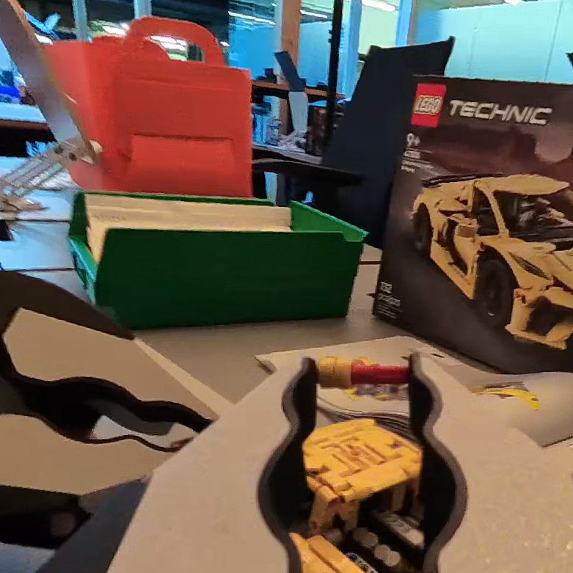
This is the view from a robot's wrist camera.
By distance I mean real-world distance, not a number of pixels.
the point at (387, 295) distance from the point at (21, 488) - 22.0 inches.
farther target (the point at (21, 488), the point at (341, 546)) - The point at (341, 546).
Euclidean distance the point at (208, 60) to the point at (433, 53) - 22.4 inches.
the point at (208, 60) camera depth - 47.8 inches.
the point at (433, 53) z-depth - 58.7 inches.
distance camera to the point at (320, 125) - 145.6 inches.
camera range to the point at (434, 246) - 25.6 inches.
